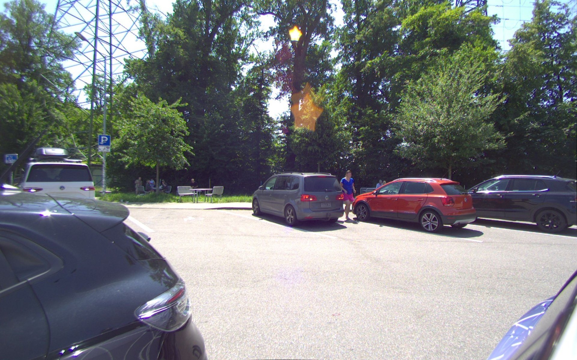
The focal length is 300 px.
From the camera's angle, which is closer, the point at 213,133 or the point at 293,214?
the point at 293,214

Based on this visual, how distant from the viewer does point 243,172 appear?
3108 centimetres

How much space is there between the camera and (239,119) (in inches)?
1104

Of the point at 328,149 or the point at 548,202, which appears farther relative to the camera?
the point at 328,149

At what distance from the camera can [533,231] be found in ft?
27.1

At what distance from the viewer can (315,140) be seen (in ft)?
58.6

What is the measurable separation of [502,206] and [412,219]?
10.3 feet

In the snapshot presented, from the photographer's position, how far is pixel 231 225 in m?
8.82

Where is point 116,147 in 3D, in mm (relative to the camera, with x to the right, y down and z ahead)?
(-17454, -2894, 30943)

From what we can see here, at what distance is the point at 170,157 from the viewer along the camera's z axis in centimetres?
1819

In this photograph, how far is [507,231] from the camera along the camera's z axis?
27.2 ft

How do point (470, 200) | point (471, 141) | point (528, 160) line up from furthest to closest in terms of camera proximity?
point (528, 160) > point (471, 141) > point (470, 200)

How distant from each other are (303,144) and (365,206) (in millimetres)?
8413

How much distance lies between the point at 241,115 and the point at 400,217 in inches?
827

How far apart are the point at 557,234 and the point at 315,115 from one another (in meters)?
13.2

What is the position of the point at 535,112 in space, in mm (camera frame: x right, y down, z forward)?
(18059, -4414, 21500)

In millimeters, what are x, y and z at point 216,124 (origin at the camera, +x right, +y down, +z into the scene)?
(-6312, -4645, 27582)

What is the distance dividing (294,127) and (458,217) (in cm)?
1247

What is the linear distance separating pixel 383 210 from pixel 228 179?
20816 millimetres

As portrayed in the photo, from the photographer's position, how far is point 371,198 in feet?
32.9

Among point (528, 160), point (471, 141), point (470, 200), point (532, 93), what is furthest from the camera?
point (532, 93)

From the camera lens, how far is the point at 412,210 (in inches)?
345

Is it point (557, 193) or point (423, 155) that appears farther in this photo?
point (423, 155)
